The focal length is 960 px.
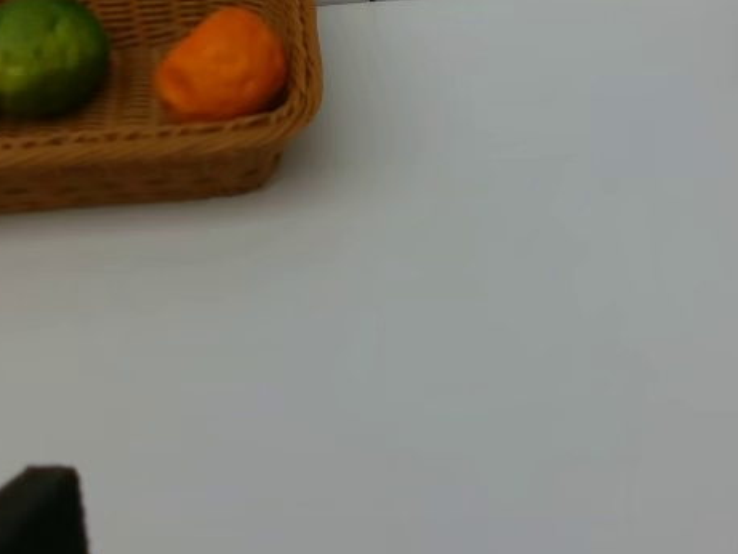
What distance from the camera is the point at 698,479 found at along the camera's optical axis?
0.422 meters

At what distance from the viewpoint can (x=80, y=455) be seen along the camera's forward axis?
0.443m

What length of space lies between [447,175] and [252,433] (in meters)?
0.203

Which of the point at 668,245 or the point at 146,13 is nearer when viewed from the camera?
the point at 668,245

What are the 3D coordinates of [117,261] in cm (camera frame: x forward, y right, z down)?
(52.7, -13.6, -0.8)

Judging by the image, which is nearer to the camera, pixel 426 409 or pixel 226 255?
pixel 426 409

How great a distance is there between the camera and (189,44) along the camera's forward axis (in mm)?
526

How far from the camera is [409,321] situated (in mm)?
490

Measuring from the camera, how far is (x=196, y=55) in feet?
1.698

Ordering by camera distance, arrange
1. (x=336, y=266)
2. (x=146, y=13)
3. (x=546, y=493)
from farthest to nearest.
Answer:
1. (x=146, y=13)
2. (x=336, y=266)
3. (x=546, y=493)

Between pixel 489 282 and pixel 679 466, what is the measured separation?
0.135m

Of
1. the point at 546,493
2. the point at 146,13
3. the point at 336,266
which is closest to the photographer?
the point at 546,493

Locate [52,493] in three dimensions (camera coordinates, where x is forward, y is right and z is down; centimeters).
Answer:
(11.6, -3.8, 2.6)

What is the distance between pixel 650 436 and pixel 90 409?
260 mm

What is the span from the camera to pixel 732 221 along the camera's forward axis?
530 mm

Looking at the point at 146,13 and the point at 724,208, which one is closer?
the point at 724,208

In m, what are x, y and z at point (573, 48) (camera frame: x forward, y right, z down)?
(0.649, 0.138, -0.154)

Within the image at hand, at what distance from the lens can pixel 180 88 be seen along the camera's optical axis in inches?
20.46

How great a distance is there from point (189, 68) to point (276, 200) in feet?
0.292

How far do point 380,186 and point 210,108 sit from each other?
0.354ft

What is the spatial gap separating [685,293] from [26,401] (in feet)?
1.085

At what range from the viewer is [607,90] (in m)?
0.616

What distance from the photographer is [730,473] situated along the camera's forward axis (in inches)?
16.67
